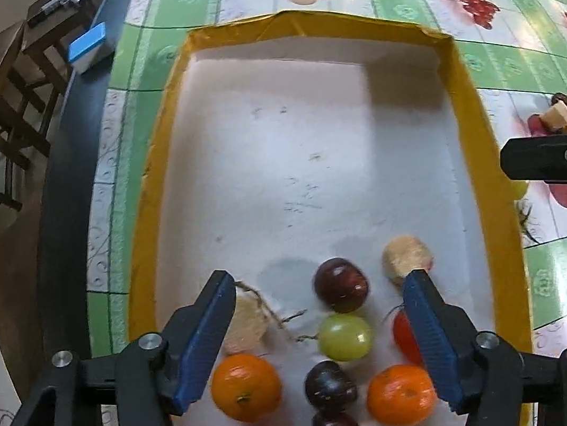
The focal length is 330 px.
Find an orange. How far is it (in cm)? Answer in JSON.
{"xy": [245, 383], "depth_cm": 12.8}
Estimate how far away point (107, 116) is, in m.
0.183
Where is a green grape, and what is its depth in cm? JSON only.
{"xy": [345, 335], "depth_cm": 14.9}
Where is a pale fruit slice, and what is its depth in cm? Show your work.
Position in the image: (407, 254)
Opposite edges: (383, 268), (426, 246)
Span in pixels = √((426 - 383)² + (268 - 246)²) = 48 px
Real span ≈ 2.7 cm
Depth = focal length × real span / span in pixels = 330 × 2.7 / 48 = 18.6 cm
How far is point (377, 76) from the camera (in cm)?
22.8
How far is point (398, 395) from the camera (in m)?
0.133
